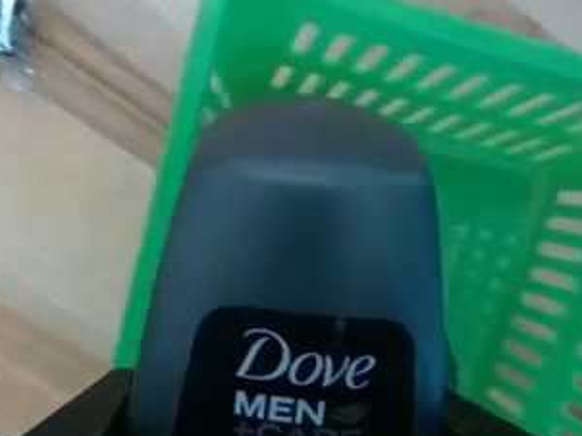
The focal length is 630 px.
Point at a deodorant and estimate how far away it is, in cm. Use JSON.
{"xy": [286, 417], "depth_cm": 7.5}
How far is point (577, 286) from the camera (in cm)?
15.5
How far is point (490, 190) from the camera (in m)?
0.173
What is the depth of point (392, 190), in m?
0.077
